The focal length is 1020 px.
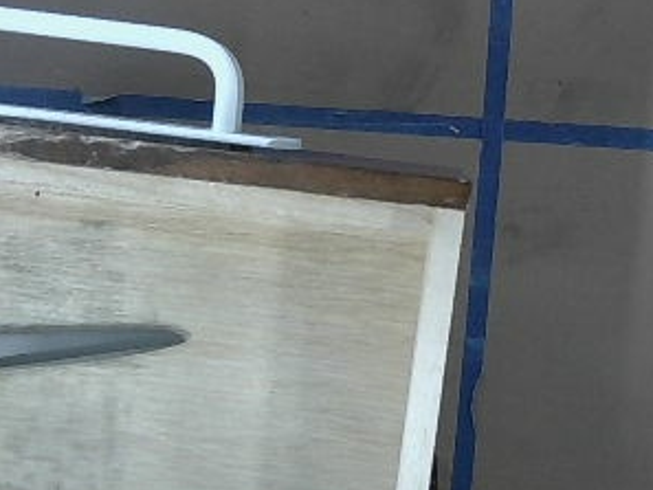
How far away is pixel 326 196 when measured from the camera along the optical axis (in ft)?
0.966

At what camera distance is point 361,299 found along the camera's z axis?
35.8cm

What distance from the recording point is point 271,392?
365 millimetres

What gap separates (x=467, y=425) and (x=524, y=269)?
3.28 inches

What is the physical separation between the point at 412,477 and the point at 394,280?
0.221ft

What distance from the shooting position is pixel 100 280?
0.365 m

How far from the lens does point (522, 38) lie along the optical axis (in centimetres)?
44.9

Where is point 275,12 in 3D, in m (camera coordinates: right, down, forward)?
(-0.023, -0.105, 0.460)

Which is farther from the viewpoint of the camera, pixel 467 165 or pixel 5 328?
pixel 467 165

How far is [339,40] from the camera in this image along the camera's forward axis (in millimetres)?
459

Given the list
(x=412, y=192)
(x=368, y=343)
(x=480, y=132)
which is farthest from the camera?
(x=480, y=132)

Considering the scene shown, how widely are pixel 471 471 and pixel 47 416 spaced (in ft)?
0.719

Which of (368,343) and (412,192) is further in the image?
(368,343)

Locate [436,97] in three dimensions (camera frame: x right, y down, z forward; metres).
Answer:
(0.050, -0.067, 0.460)

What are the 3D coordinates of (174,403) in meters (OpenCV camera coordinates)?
(-0.053, 0.055, 0.368)

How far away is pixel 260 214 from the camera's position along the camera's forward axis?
356mm

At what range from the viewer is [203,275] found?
361 mm

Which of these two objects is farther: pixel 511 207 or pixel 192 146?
pixel 511 207

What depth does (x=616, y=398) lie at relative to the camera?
0.485m

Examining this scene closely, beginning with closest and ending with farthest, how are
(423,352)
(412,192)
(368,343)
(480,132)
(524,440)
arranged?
(412,192)
(423,352)
(368,343)
(480,132)
(524,440)

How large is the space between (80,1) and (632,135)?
25.9cm

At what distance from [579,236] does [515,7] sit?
0.110 metres

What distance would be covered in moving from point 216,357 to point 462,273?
15.6 centimetres
